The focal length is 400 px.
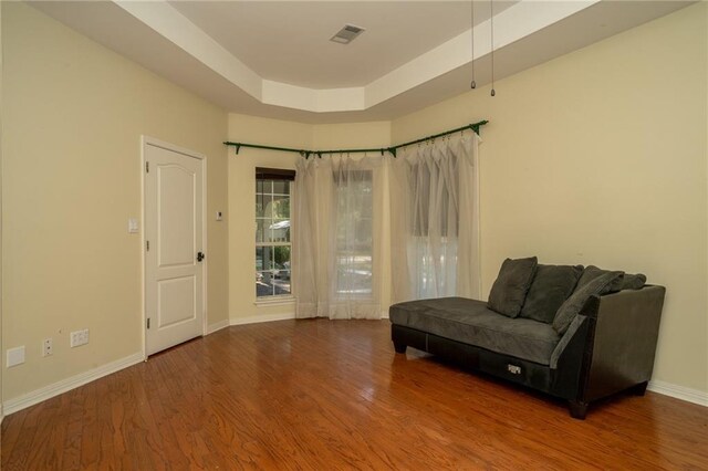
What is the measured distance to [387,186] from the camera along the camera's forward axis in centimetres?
543

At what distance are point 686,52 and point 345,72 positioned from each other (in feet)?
10.0

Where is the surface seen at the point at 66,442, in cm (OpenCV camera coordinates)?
(-158, 114, 222)

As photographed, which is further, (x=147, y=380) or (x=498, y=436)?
(x=147, y=380)

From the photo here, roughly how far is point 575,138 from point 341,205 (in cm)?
289

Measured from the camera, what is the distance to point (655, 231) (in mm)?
2904

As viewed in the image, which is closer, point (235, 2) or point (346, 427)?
point (346, 427)

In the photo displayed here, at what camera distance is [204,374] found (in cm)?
329

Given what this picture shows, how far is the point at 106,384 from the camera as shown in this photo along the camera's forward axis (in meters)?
3.10

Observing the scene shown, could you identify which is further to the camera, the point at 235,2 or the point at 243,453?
the point at 235,2

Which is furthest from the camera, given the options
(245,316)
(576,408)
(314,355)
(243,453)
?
(245,316)

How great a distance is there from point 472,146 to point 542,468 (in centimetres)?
312

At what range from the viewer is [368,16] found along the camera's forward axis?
3441 mm

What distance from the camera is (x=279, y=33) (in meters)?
3.72

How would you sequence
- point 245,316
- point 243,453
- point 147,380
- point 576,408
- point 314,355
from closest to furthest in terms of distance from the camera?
point 243,453 < point 576,408 < point 147,380 < point 314,355 < point 245,316

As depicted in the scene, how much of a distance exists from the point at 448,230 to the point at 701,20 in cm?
260

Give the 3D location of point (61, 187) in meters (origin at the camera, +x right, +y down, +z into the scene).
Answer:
(-2.13, -0.35, 2.94)

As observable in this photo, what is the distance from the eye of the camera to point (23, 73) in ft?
8.83

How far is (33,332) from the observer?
2.76 m

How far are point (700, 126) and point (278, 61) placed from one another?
12.1 ft

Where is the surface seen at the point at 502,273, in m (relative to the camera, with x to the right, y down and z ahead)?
(1.33, 0.34, 3.60)

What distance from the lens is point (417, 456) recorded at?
2.08 meters

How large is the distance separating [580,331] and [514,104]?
2.35 meters
